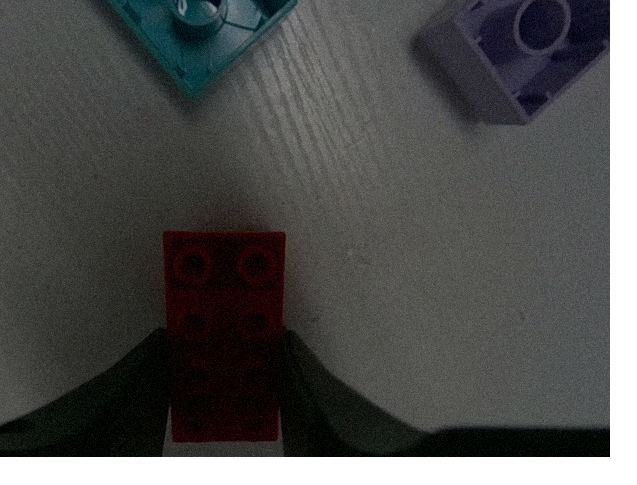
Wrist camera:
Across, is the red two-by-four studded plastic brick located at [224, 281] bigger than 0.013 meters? Yes.
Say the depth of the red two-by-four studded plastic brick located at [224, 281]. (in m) Around 0.127 meters.
